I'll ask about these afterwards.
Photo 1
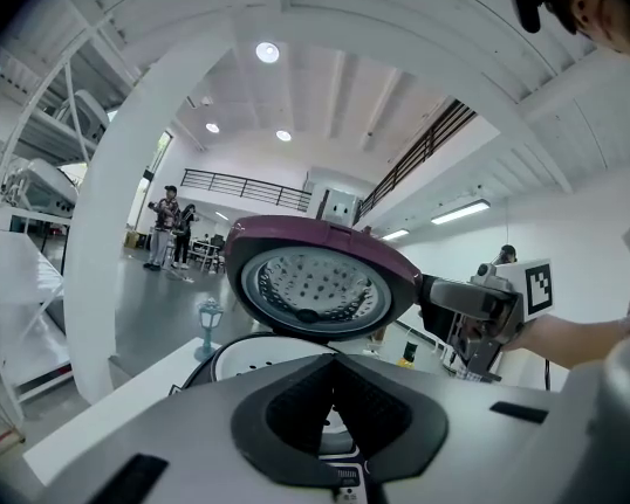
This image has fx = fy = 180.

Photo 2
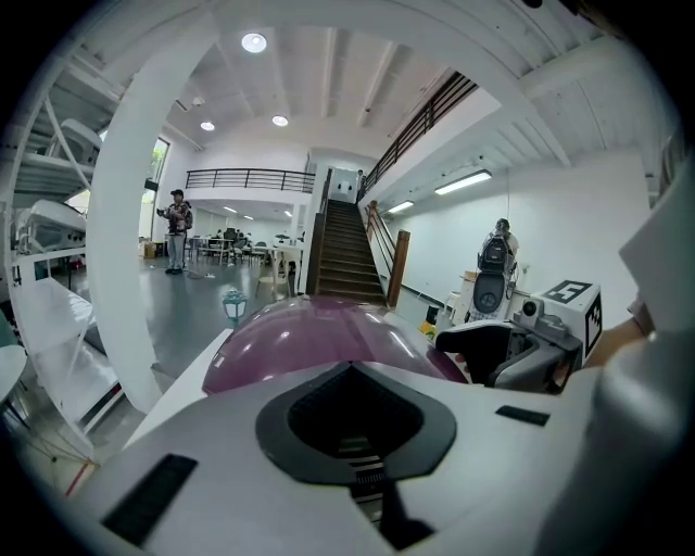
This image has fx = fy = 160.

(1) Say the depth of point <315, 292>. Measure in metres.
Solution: 2.58
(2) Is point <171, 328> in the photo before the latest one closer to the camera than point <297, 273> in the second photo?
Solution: Yes
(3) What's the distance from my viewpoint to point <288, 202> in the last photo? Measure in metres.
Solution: 5.61
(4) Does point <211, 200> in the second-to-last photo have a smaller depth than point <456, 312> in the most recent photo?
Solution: No
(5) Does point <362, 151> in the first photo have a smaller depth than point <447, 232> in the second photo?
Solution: No
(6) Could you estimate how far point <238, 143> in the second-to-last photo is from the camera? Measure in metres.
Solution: 6.62
